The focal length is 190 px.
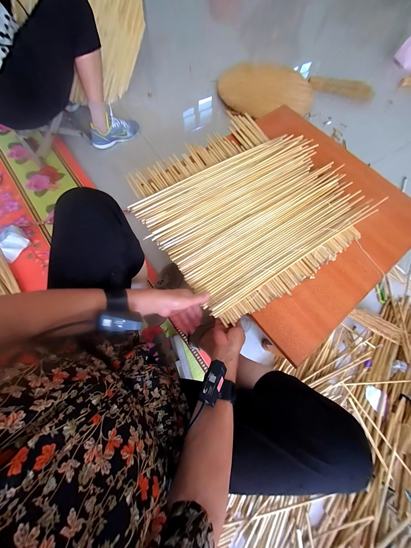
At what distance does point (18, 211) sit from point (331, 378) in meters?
1.361

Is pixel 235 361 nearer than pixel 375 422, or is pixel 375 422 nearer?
pixel 235 361

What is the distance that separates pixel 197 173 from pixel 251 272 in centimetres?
37.9

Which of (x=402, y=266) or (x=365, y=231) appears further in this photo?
(x=402, y=266)

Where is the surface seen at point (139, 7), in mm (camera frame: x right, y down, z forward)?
(-314, -1275, 913)

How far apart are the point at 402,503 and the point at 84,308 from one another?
1.000 m

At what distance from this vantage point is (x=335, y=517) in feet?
1.864

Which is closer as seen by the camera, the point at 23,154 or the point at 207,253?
the point at 207,253

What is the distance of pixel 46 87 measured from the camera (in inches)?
27.05

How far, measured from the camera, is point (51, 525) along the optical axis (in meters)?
0.138

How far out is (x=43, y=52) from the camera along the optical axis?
2.151ft

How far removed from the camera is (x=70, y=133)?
922 mm

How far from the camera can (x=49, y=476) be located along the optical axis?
15.1 cm

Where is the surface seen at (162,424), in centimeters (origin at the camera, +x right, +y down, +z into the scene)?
(-7.0, 24.4, 31.0)

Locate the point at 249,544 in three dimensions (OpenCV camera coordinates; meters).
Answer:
(0.125, 0.764, 0.539)

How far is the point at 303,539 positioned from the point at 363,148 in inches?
64.70

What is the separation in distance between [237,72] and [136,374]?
1.550 metres

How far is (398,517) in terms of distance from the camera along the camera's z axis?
543 millimetres

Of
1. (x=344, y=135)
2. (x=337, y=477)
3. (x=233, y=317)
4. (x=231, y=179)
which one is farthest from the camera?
(x=344, y=135)

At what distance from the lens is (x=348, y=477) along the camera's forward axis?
0.287m

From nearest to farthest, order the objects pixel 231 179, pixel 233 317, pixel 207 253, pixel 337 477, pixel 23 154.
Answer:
1. pixel 337 477
2. pixel 233 317
3. pixel 207 253
4. pixel 231 179
5. pixel 23 154

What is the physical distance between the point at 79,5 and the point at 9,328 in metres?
1.114

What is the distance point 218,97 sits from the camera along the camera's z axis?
3.765 feet
